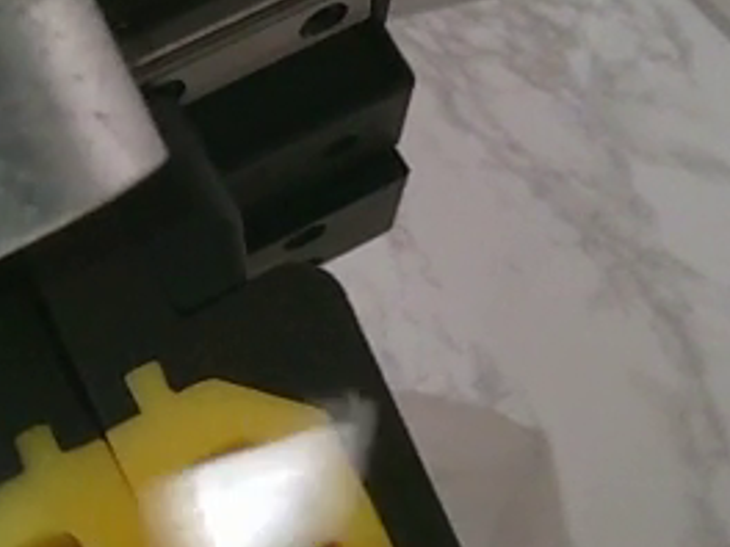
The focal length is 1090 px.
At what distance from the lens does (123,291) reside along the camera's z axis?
0.10 metres

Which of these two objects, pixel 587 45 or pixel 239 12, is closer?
pixel 239 12

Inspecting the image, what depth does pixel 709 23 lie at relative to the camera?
85.3 centimetres

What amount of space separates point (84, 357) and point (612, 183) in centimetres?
65.9

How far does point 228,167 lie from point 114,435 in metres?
0.04

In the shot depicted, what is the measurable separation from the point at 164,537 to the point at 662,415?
1.804 ft

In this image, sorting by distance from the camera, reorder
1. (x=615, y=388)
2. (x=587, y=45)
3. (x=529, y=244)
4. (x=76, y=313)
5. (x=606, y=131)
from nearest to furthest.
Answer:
(x=76, y=313) < (x=615, y=388) < (x=529, y=244) < (x=606, y=131) < (x=587, y=45)

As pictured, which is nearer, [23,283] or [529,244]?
[23,283]

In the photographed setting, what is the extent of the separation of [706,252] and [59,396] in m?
0.65

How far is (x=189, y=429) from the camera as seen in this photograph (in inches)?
3.98

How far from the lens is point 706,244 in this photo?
70.2cm

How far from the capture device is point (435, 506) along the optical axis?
4.35 inches

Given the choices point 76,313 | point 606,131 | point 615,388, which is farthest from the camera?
point 606,131

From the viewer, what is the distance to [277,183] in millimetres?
136

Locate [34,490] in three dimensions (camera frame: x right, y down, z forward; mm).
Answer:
(-30, 20, 99)

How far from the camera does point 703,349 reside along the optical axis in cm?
64.9

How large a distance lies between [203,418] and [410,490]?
0.02 meters

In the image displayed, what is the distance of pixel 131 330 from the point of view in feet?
0.33

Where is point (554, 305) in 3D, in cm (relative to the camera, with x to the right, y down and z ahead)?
(11.1, 1.8, 65.7)

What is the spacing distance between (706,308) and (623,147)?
5.43 inches

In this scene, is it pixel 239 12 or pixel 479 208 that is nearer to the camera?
pixel 239 12

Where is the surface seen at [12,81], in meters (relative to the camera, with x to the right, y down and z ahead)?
(-0.016, -0.009, 0.048)

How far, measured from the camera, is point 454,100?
2.501 feet
